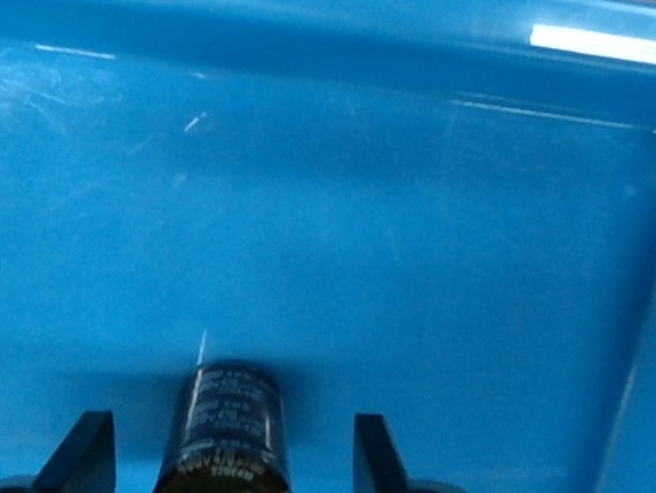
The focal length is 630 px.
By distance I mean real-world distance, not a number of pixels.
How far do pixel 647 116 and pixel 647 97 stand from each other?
1.2 cm

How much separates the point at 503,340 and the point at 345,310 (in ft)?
0.149

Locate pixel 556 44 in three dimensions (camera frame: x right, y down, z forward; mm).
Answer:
(47, -42, 131)

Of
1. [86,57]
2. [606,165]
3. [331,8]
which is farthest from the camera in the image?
[606,165]

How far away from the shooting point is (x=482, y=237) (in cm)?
16.9

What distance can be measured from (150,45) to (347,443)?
0.395 ft

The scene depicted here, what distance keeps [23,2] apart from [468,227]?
119mm

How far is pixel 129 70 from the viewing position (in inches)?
5.77

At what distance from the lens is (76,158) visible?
0.495 ft

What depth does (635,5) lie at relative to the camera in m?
0.130

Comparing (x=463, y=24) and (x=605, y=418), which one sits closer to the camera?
(x=463, y=24)

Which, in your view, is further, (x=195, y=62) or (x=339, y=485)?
(x=339, y=485)

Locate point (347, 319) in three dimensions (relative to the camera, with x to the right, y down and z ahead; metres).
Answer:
(0.005, 0.020, 0.171)

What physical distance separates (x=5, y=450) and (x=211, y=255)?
8.3cm

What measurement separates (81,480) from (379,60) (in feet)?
0.368

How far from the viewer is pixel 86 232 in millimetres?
156

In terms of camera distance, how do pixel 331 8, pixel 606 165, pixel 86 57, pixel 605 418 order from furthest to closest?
1. pixel 605 418
2. pixel 606 165
3. pixel 86 57
4. pixel 331 8

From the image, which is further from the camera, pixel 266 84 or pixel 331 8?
pixel 266 84

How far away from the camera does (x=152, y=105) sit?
0.149 m

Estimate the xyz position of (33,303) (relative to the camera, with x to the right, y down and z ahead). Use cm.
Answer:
(-7.8, 1.5, 15.9)

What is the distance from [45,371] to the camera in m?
0.165

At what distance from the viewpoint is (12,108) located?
0.145 meters

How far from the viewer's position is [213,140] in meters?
0.154
